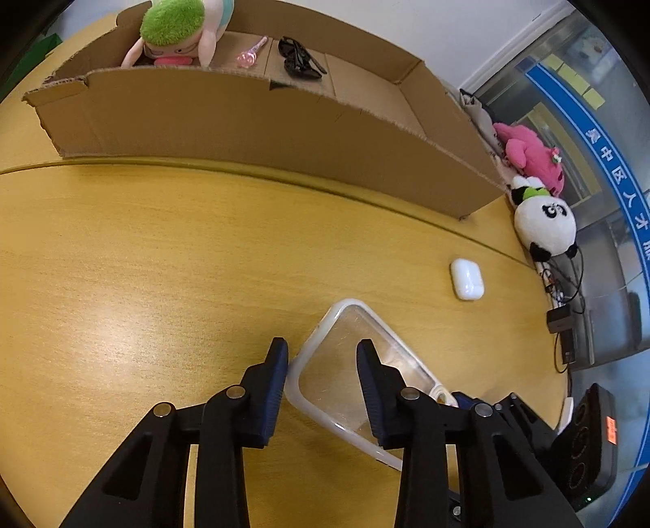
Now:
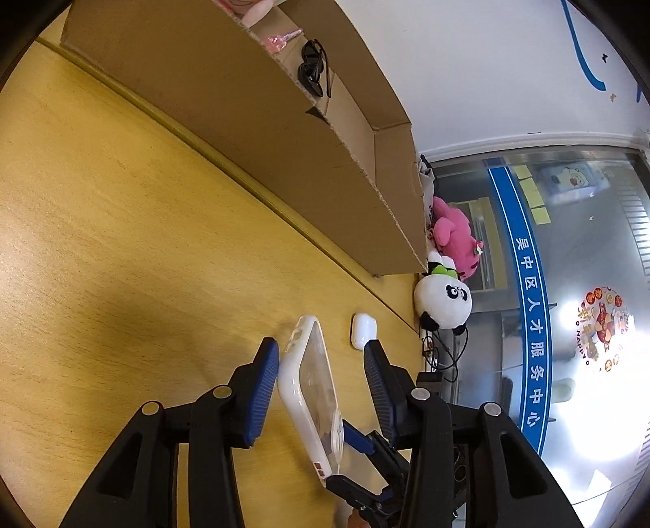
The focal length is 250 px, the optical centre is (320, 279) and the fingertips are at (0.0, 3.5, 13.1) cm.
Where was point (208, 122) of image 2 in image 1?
[209, 144]
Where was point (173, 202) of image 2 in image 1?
[212, 218]
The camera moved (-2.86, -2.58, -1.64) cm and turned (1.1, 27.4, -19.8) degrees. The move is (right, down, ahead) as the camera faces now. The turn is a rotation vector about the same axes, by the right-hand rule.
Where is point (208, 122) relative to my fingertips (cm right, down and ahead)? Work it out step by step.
Match in image 1: (209, 144)
Lens distortion: too large to triangulate
Estimated depth ≈ 11.6 cm
Right of the camera ≈ -6.7 cm
Down from the camera ≈ -9.4 cm
From the fingertips = (right, down, depth) - fingertips = (-6.7, -9.4, 11.6) - (0.0, 3.5, 13.1) = (-6.7, -12.9, -1.5) cm
Between the fingers? no
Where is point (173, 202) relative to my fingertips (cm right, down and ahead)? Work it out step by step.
Match in image 1: (212, 218)
Lens distortion: too large to triangulate
Estimated depth ≈ 12.1 cm
Right of the camera ≈ -8.5 cm
Down from the camera ≈ -4.5 cm
From the fingertips = (right, down, depth) - fingertips = (-8.5, -4.5, 12.1) - (0.0, 3.5, 13.1) = (-8.5, -8.0, -1.0) cm
Between the fingers? no
